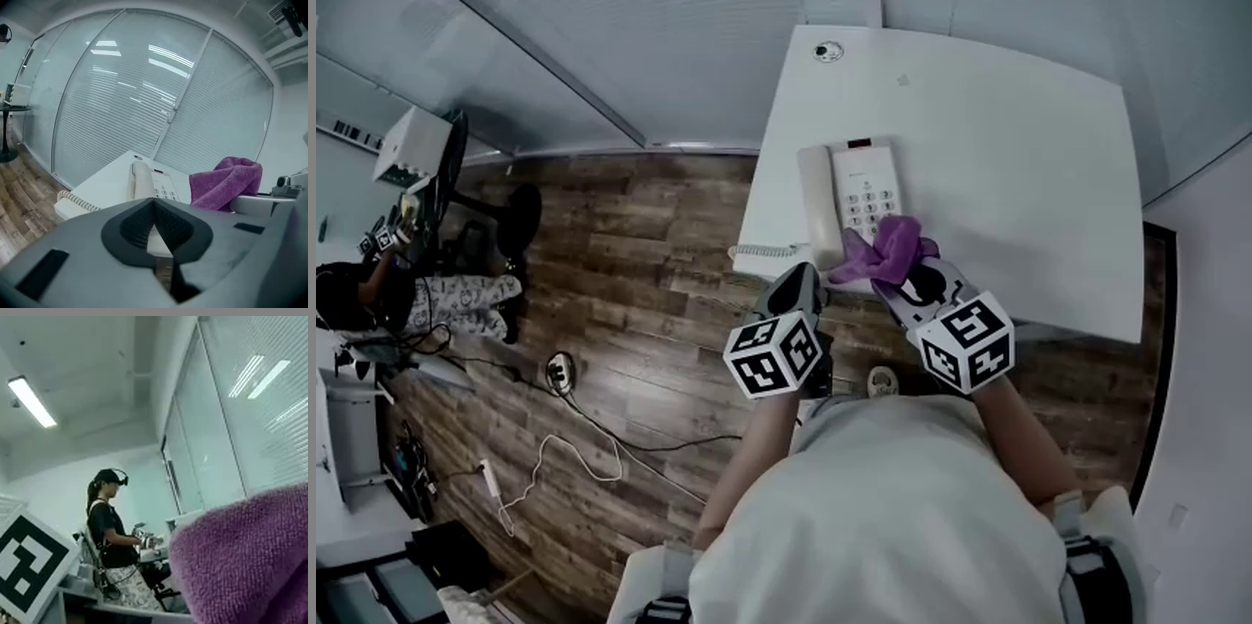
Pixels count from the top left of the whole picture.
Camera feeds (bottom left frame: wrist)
Q1. Looking at this photo, what's the depth of the point at 202,461? Round it.
A1. About 208cm

Q2. Less than 5cm between the lens and the purple cloth at 265,550?
A2. No

Q3. If I'm looking through this camera, how far away is the point at 218,352? Round it.
A3. About 138cm

Q4. The point at 79,499 and the point at 146,326: which is further from the camera?
A4. The point at 79,499

Q5. closer one? the point at 287,454 / the point at 209,464
A5. The point at 287,454

Q6. how far is it the point at 202,461 to the purple cloth at 265,550
Round it.
A6. About 207cm

Q7. Estimate how far from the lens the point at 295,515 is. Round it.
A7. About 7cm

